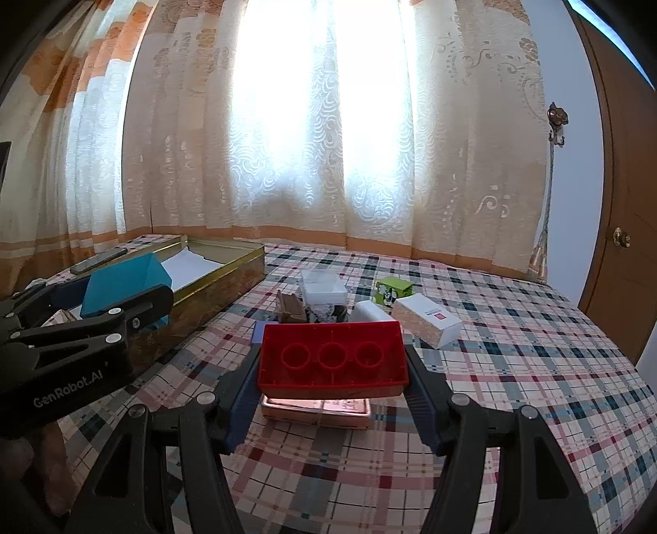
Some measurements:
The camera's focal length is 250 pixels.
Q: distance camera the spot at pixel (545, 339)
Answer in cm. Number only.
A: 25.5
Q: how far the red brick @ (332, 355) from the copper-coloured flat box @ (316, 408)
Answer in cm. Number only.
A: 6.9
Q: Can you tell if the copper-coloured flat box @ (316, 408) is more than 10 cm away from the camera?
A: yes
